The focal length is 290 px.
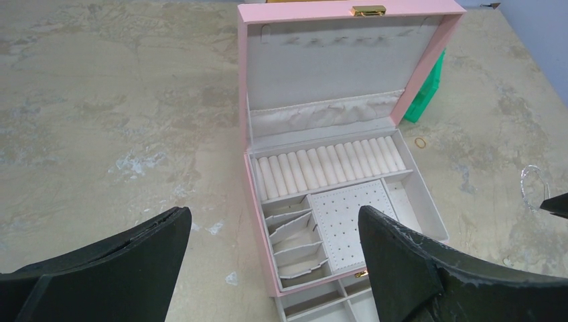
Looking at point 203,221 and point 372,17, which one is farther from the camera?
point 203,221

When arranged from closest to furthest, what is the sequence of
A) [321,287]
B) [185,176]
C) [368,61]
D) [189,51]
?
1. [368,61]
2. [321,287]
3. [185,176]
4. [189,51]

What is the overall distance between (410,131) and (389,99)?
164 millimetres

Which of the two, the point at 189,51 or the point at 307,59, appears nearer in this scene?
the point at 307,59

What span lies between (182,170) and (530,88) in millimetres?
752

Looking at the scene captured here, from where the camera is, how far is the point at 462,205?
480 millimetres

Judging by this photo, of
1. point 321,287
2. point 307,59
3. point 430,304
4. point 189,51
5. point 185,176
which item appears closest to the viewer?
point 430,304

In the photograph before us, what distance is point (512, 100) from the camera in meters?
0.612

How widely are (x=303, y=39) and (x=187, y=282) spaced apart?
0.313 m

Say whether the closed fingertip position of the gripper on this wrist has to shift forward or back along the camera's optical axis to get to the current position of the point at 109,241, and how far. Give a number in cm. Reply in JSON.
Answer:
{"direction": "back", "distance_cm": 5.5}

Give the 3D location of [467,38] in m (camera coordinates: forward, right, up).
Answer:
(0.675, 0.424, 0.296)

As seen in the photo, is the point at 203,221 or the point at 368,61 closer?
the point at 368,61

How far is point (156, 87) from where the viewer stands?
1.533 ft

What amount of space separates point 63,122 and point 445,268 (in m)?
0.510

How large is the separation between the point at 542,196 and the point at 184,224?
2.103ft

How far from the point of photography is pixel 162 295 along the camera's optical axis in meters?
0.114

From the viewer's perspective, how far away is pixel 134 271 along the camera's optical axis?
9.3 centimetres

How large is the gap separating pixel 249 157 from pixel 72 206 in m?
0.242

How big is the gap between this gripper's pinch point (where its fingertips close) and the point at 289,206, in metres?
0.214

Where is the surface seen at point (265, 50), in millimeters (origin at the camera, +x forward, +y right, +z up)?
(262, -21, 103)

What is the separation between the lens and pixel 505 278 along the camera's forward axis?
0.058 metres

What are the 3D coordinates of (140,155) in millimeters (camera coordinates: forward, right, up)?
(415, -214, 11)

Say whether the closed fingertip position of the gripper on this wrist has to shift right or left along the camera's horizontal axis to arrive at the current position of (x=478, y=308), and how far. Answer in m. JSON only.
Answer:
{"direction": "right", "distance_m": 0.045}

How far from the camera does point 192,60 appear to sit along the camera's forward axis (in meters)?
0.503

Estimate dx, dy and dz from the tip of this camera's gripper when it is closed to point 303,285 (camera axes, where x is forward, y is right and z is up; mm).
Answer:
(158, 24, -105)

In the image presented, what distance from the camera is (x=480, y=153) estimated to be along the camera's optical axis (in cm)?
53.4

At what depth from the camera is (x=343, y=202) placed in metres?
0.361
